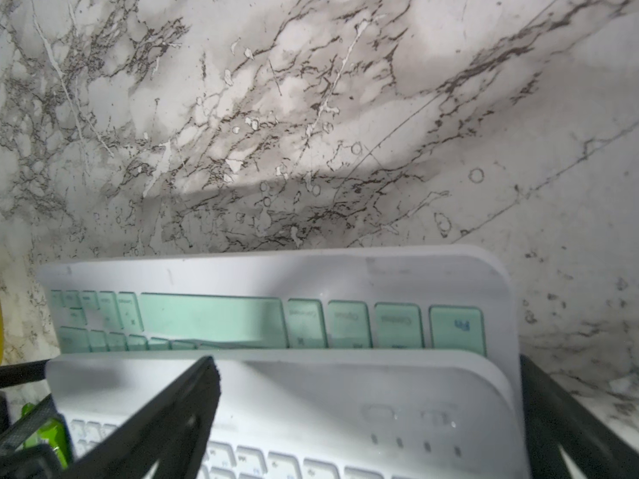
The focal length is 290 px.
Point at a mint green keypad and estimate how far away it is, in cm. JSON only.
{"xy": [398, 321], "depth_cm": 10.2}
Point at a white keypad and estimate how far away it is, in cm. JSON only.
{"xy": [248, 456], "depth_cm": 11.2}
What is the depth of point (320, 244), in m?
0.153
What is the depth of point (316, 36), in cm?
14.6
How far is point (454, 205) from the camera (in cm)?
12.2
